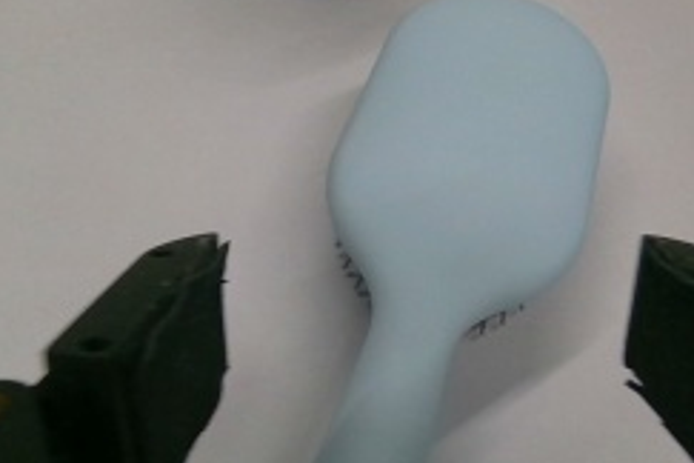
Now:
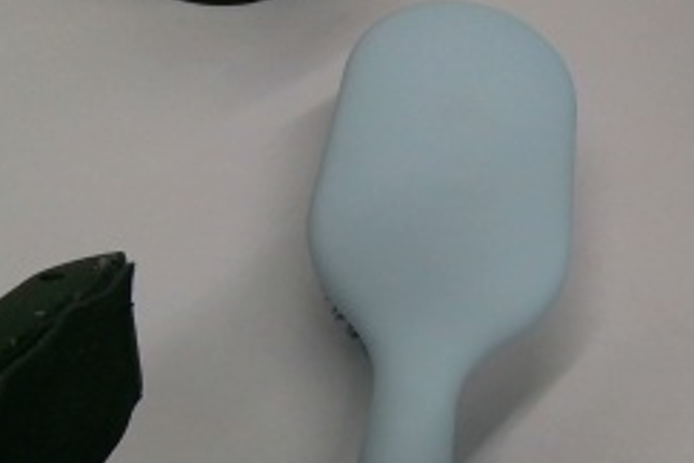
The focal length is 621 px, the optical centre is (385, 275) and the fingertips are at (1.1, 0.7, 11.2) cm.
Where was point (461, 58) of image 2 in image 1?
[498, 41]
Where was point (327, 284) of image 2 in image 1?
[340, 229]
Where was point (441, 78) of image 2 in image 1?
[476, 56]
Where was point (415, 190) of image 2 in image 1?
[437, 151]
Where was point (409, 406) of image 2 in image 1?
[406, 344]
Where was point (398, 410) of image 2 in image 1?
[392, 347]
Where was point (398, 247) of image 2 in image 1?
[414, 199]
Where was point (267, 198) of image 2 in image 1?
[295, 164]
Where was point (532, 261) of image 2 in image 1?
[545, 231]
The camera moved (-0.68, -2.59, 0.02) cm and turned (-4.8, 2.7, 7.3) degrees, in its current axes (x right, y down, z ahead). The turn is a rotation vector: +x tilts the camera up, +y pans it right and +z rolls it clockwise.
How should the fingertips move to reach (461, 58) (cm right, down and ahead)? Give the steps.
Same point in image 1: (498, 41)
Lens distortion: small
Corrected for the turn = (498, 41) rotated by (4.8, -2.7, -7.3) degrees = (437, -30)
Disparity in y = -30 - 58 = -88 px
Pixels from centre = -30 - 275 = -305 px
Depth = (focal length * move down - pixels from centre * move ahead) / disparity = (621 * (-2.59) - (-305) * 0.02) / (-88) = (-1608.39 - (-6.1)) / (-88) = -1602.29 / (-88) = 18.2 cm
Right of the camera = (x - centre x) * depth / focal length = (461 - 385) * 18.2 / 621 = 2.2 cm
Down from the camera = (y - centre y) * depth / focal length = (58 - 275) * 18.2 / 621 = -6.4 cm
Offset = (right, down, depth) - fingertips = (2.2, -6.4, 18.2) - (1.1, 0.7, 11.2) = (1.1, -7.1, 7.0) cm
Between the fingers? no
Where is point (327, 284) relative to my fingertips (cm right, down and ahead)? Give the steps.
Same point in image 1: (340, 229)
Lens distortion: small
Corrected for the turn = (340, 229) rotated by (4.8, -2.7, -7.3) degrees = (301, 184)
Disparity in y = 184 - 284 = -100 px
Pixels from centre = 184 - 275 = -91 px
Depth = (focal length * move down - pixels from centre * move ahead) / disparity = (621 * (-2.59) - (-91) * 0.02) / (-100) = (-1608.39 - (-1.82)) / (-100) = -1606.57 / (-100) = 16.1 cm
Right of the camera = (x - centre x) * depth / focal length = (327 - 385) * 16.1 / 621 = -1.5 cm
Down from the camera = (y - centre y) * depth / focal length = (284 - 275) * 16.1 / 621 = 0.2 cm
Offset = (right, down, depth) - fingertips = (-1.5, 0.2, 16.1) - (1.1, 0.7, 11.2) = (-2.6, -0.5, 4.9) cm
Between the fingers? no
